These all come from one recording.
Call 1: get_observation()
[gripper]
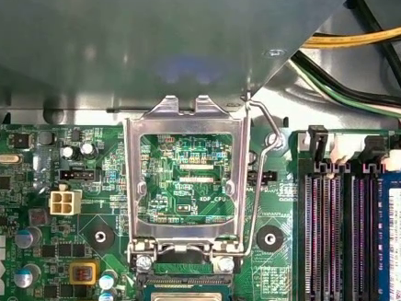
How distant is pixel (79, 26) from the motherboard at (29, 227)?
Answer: 103 mm
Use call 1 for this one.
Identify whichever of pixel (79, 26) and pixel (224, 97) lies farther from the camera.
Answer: pixel (224, 97)
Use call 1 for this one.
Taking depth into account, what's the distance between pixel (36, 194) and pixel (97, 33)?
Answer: 97 mm
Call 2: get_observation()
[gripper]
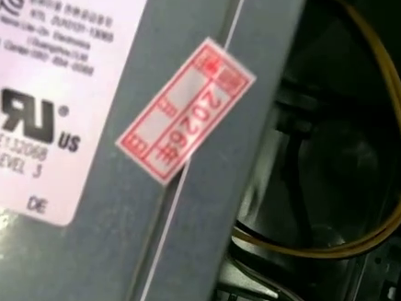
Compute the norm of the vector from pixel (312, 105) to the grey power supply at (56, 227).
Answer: 185 mm
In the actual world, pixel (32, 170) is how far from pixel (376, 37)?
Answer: 106 mm
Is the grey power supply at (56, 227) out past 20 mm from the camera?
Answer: yes
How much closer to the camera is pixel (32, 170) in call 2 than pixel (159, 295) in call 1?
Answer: 113 mm
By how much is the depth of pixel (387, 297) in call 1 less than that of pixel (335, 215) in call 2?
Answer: 46 mm
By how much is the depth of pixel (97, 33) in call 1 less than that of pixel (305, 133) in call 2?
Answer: 114 mm
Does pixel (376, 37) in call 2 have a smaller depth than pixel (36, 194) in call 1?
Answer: yes
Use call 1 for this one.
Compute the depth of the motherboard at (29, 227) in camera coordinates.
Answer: 150 mm
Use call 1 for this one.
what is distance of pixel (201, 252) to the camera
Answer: 156 mm
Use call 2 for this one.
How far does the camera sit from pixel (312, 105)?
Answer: 202 mm
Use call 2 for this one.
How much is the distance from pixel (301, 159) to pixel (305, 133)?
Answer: 14 mm
